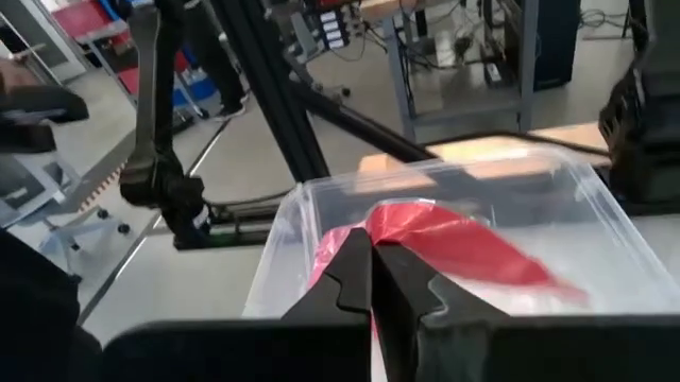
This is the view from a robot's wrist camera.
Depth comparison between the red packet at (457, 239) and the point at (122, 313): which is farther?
The point at (122, 313).

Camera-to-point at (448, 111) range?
1.74 metres.

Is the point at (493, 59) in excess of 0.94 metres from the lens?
Yep.

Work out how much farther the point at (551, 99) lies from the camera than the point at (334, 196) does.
1.53 metres.

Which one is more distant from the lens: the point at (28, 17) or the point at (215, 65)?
The point at (28, 17).

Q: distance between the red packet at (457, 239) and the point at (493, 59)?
2.22 metres.

